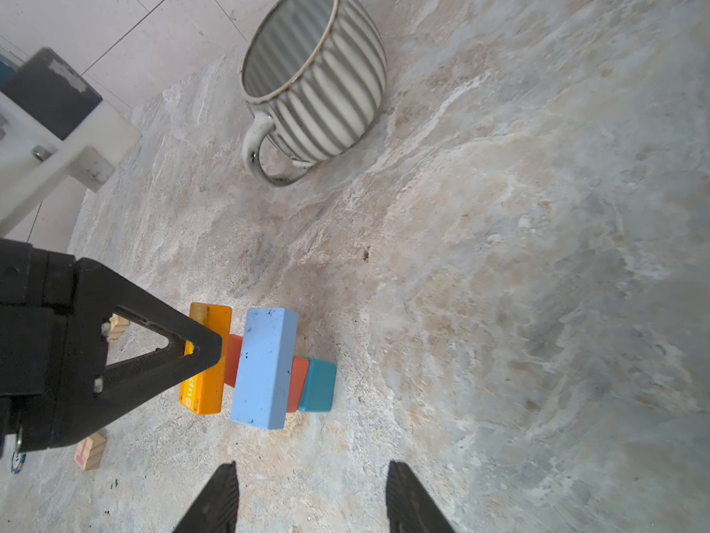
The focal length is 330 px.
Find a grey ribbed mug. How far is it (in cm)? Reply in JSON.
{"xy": [312, 74], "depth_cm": 19.9}
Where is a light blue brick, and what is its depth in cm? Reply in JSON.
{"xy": [263, 376], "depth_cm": 17.7}
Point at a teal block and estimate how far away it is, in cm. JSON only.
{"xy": [322, 372], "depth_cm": 20.8}
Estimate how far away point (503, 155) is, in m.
0.20
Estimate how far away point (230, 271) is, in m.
0.31
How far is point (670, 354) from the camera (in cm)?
13.6
